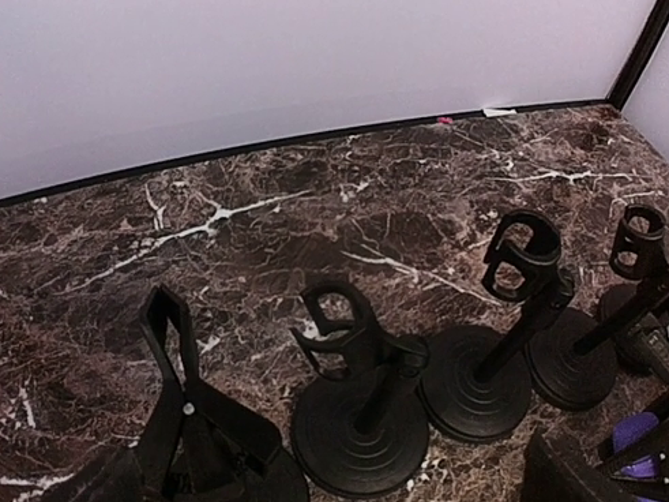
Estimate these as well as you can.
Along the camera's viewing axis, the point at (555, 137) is six hundred fifty-five millimetres out.
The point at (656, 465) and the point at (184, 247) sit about four hundred sixty-seven millimetres from each other.
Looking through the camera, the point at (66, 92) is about four hundred thirteen millimetres away.
